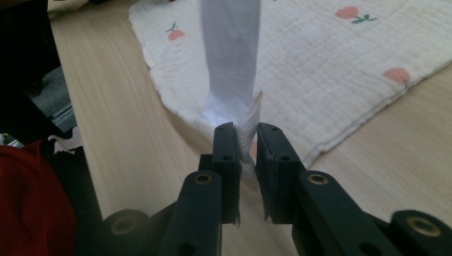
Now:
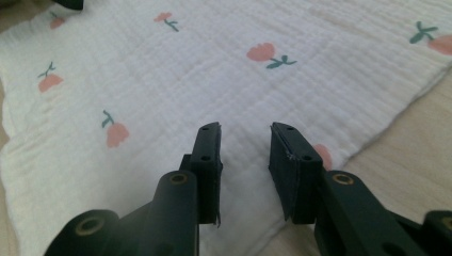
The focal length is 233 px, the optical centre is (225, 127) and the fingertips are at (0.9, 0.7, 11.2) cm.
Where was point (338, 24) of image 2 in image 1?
out of view
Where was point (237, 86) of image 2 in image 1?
[327, 35]
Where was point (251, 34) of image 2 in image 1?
[337, 1]
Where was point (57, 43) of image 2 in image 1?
[175, 10]
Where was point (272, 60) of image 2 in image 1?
[356, 17]
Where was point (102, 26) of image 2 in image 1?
out of view
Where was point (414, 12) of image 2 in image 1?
out of view
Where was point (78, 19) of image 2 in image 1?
out of view
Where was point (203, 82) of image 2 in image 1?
[300, 32]
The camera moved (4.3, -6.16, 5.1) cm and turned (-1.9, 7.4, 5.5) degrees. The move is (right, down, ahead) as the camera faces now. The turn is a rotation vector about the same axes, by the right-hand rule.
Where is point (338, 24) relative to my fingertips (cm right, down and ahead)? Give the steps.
In image 1: out of view, so can't triangulate
Depth ≈ 14.7 cm
Right of the camera = (x − centre x) × depth / focal length = (338 − 225) × 14.7 / 233 = 7.1 cm
Down from the camera = (y − centre y) × depth / focal length = (24 − 127) × 14.7 / 233 = -6.5 cm
Offset = (right, down, depth) − fingertips = (7.1, -6.5, 14.7) − (0.9, 0.7, 11.2) = (6.2, -7.2, 3.5) cm
Would closing now pinch that exact spot? no
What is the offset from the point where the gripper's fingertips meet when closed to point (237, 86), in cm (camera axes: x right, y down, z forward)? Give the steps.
In image 1: (327, 35)
Lens distortion: small
With the camera's turn undone = (327, 35) rotated by (1.9, -7.4, -5.5) degrees = (285, 23)
Parallax in y = 23 − 86 = -63 px
Pixels from centre = 23 − 127 = -104 px
Depth = (focal length × move down − pixels from centre × move ahead) / parallax = (233 × (-6.16) − (-104) × 5.1) / (-63) = (-1435.28 − (-530.4)) / (-63) = -904.88 / (-63) = 14.4 cm
Right of the camera = (x − centre x) × depth / focal length = (237 − 225) × 14.4 / 233 = 0.7 cm
Down from the camera = (y − centre y) × depth / focal length = (86 − 127) × 14.4 / 233 = -2.5 cm
Offset = (right, down, depth) − fingertips = (0.7, -2.5, 14.4) − (0.9, 0.7, 11.2) = (-0.2, -3.2, 3.2) cm
Would closing now pinch that exact spot? no
